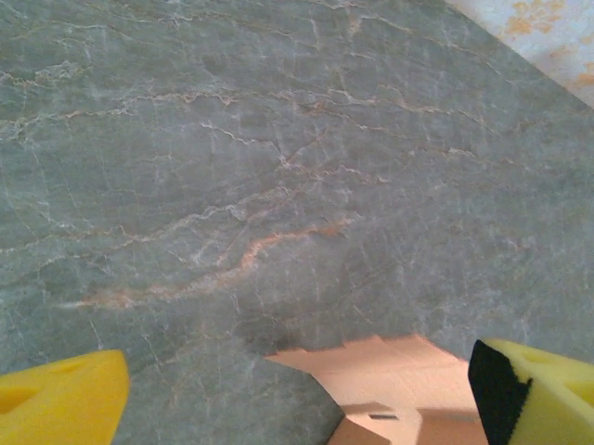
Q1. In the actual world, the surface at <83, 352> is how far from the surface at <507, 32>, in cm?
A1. About 47.2 cm apart.

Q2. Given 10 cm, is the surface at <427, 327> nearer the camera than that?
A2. no

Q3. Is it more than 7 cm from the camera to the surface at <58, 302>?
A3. yes

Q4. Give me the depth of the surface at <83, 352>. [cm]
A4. Roughly 17.3 cm from the viewpoint.

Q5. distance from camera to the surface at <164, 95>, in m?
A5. 0.206 m.

